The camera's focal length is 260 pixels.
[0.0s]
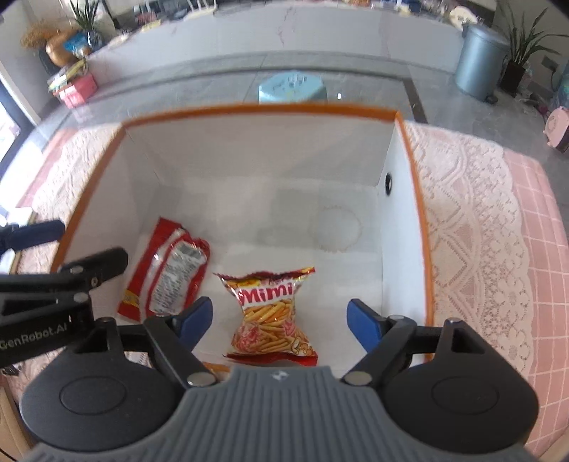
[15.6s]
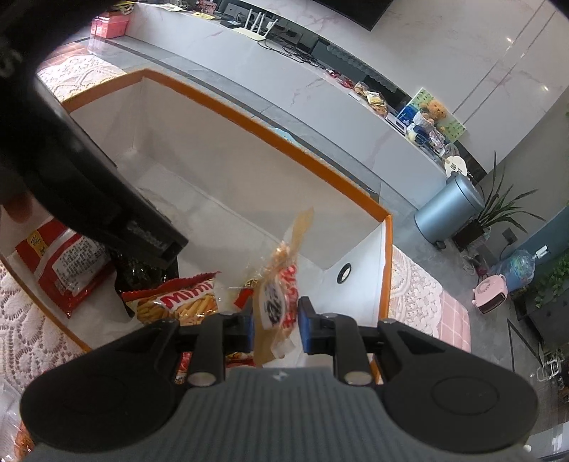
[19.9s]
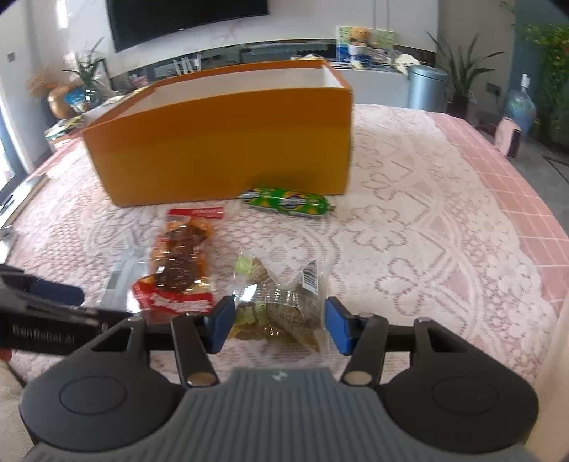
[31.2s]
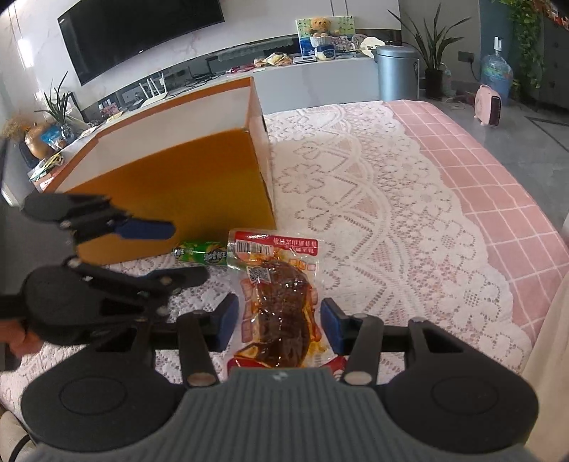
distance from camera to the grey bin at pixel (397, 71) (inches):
46
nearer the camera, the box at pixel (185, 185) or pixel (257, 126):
box at pixel (185, 185)
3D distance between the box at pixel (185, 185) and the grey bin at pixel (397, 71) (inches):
59
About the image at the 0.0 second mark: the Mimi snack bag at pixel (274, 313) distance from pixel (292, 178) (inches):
6
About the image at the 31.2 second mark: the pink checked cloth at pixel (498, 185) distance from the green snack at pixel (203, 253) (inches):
15
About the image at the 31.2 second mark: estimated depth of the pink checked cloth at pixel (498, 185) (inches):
10
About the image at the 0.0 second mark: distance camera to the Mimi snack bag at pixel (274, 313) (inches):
8
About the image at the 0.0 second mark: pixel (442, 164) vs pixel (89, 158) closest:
pixel (442, 164)
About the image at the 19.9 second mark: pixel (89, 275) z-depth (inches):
9
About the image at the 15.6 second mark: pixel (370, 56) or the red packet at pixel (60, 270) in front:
red packet at pixel (60, 270)
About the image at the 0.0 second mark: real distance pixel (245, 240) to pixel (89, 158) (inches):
15
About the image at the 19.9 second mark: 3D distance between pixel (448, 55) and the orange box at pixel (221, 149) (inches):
81
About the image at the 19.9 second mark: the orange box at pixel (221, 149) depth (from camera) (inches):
10
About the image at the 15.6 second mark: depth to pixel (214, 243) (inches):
11
